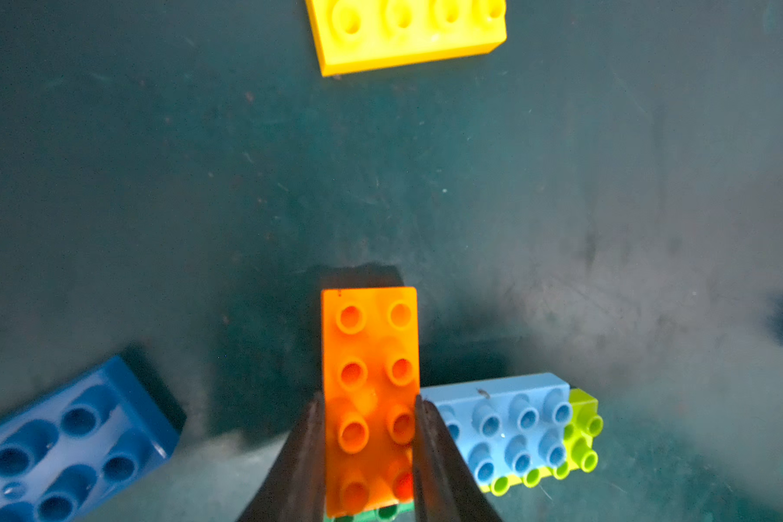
Query: To move the lime brick at pixel <584, 430> to the centre of the picture, should it be slid left or right?
Result: left
Query: If the dark blue brick at pixel <61, 448> were knocked straight sideways toward the farther of the photo's left and right edges, which edge would it head for, right or left?
Result: right
Query: Would the dark blue brick at pixel <61, 448> mostly fit inside a crop of the image's left half?
Result: yes
Query: In a mirrored, selfie-style preview of this shot, which way from the orange brick at pixel <372, 363> is the lime brick at pixel <584, 430>: right or left?
Result: left
Query: If the image's left-right axis were kept as is, which side of the orange brick at pixel <372, 363> would the light blue brick at pixel <507, 416> be on: left or right?
Result: right
Query: In 'the dark blue brick at pixel <61, 448> is ___ the camera than the lime brick at pixel <584, 430>', which phrase, closer to or farther from, would make the sentence right?
Result: closer to
